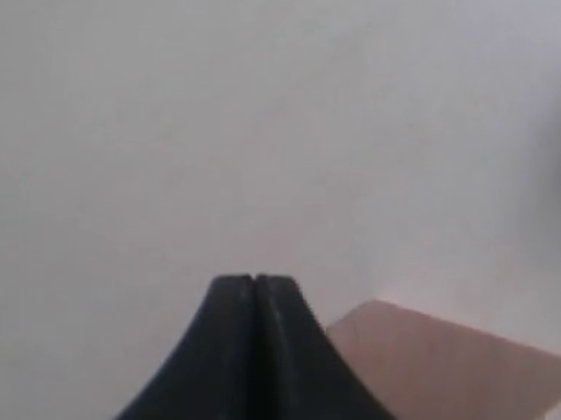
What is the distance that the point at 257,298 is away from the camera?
0.351 feet

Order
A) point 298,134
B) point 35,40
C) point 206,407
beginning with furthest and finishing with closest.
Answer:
point 298,134, point 35,40, point 206,407

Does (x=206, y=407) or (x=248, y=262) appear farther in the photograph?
(x=248, y=262)

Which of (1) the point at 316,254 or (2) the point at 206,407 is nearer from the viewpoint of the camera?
(2) the point at 206,407

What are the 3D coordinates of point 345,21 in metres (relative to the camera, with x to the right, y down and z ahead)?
(0.017, -0.050, 0.189)

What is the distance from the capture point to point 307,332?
0.098m

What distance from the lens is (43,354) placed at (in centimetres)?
16.5

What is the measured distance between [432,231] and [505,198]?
25 mm

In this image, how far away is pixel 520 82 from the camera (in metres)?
0.206

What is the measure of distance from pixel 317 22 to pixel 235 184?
4.8cm

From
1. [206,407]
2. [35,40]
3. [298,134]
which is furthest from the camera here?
[298,134]

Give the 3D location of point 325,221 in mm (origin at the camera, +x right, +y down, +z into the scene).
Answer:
(11, 3, 187)

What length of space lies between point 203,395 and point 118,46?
110 mm

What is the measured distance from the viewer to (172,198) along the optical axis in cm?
17.4

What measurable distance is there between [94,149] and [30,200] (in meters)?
0.019

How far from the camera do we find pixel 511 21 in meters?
0.205

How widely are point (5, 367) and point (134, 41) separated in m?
0.080

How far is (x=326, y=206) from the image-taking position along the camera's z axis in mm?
187

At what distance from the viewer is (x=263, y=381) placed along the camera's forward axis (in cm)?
9.7

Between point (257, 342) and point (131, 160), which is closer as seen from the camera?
point (257, 342)

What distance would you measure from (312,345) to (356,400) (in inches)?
0.50

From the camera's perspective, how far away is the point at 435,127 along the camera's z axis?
19.7 centimetres

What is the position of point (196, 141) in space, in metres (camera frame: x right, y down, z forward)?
(-0.021, -0.017, 0.176)
